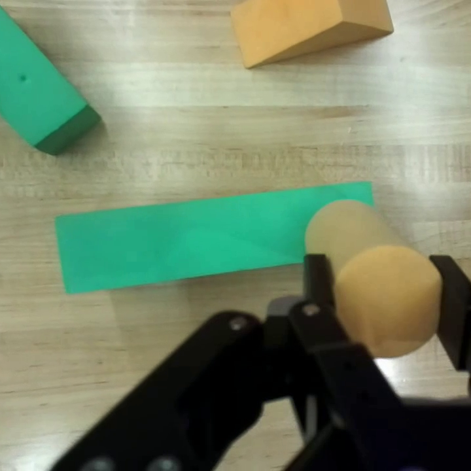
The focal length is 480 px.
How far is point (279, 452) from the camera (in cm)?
31.4
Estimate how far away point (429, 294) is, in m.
0.15
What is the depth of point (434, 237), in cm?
33.0
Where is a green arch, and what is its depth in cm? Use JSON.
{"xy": [189, 239], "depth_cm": 22.6}
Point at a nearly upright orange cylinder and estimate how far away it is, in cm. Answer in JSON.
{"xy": [388, 304], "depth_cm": 14.9}
